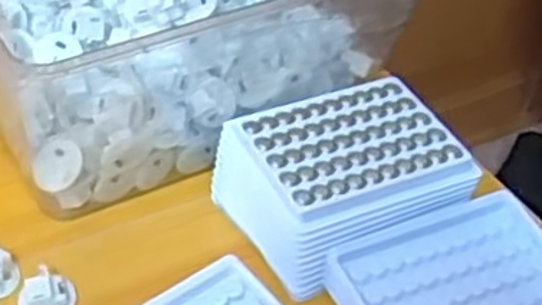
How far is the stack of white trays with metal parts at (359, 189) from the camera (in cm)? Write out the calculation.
Edges: (238, 229), (429, 109)
Actual size ≈ 14.0 cm
Apparent size = √((429 − 238)² + (229 − 109)²) = 226 px
Focal length ≈ 890 px
Distance = focal length × actual size / apparent size = 890 × 14.0 / 226 = 55.1 cm
